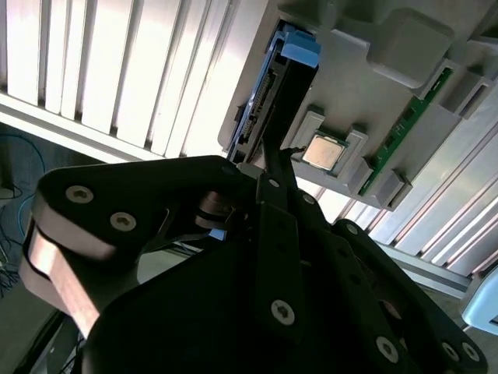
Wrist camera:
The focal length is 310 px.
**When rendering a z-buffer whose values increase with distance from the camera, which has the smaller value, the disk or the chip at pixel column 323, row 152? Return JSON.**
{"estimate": "the disk"}

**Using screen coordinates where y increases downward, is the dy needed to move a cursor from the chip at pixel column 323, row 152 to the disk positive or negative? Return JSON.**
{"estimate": "negative"}

